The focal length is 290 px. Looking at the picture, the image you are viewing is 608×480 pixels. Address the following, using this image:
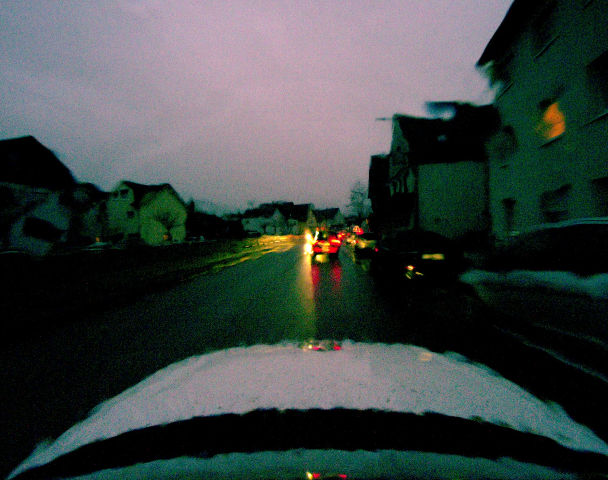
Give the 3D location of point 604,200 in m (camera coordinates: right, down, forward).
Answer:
(7.03, -0.92, 6.53)

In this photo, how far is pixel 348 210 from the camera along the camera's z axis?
2434 cm

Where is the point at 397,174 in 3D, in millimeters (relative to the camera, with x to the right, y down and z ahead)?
(7235, -4953, 22097)

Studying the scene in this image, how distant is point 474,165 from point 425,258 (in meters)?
13.5

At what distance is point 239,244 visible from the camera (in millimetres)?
19666

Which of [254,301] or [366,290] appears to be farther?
[366,290]

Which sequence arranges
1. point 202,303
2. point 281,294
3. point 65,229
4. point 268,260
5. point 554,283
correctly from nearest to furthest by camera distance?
point 554,283, point 202,303, point 281,294, point 268,260, point 65,229

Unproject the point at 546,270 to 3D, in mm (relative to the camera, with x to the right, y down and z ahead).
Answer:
(2425, 302, 2836)

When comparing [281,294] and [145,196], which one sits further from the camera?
[145,196]

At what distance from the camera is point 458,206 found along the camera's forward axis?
705 inches

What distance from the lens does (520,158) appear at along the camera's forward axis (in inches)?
387

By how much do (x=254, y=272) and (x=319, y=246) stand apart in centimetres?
588

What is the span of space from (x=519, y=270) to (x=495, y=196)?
35.5 feet

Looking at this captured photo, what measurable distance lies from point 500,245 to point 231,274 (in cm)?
910

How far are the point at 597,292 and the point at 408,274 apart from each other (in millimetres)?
5238

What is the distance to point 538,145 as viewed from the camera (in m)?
8.77

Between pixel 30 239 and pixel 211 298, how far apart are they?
28.3 m

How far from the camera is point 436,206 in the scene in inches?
716

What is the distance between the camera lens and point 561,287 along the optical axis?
2620 millimetres

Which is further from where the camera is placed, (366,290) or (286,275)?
(286,275)

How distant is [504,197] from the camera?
37.1ft

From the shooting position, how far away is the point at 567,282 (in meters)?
2.55

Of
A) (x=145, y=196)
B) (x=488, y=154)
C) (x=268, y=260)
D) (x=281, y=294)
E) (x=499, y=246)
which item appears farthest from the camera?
(x=145, y=196)
